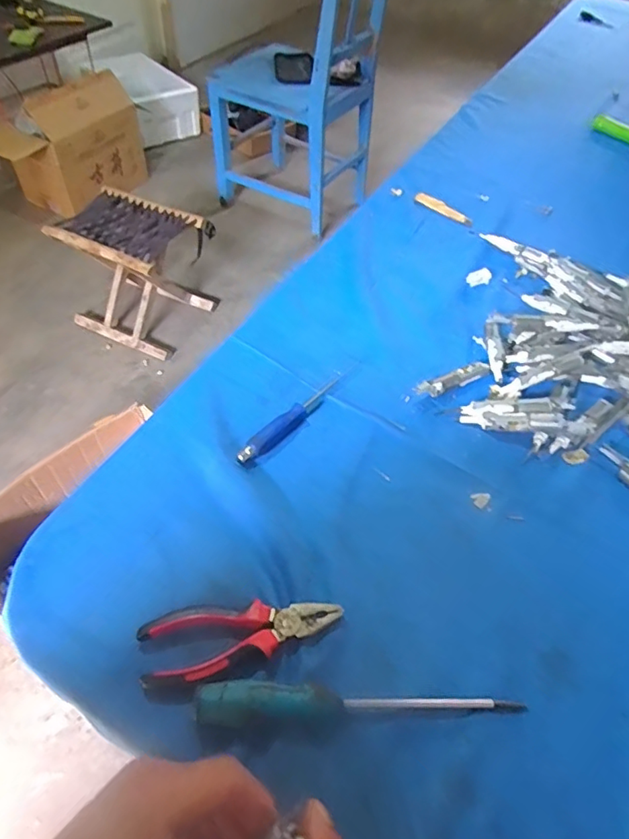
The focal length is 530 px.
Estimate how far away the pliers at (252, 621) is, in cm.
43.2
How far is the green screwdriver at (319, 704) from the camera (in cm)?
39.8
